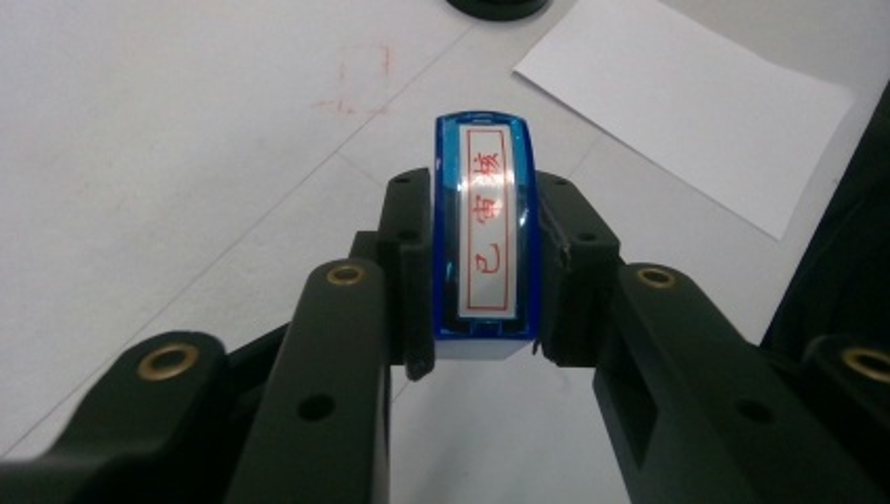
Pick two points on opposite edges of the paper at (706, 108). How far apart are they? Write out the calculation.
True span ≈ 15.1 cm
Endpoints: (554, 29), (816, 166)
Apparent span = √((816 - 554)² + (166 - 29)²) = 296 px
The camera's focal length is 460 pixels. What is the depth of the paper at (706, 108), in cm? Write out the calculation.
Distance = focal length × true span / apparent span = 460 × 15.1 / 296 = 23.5 cm
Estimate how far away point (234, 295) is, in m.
0.181
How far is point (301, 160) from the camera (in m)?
0.206
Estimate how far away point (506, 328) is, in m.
0.093
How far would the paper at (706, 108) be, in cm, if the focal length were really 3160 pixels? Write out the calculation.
Distance = focal length × true span / apparent span = 3160 × 15.1 / 296 = 161.2 cm
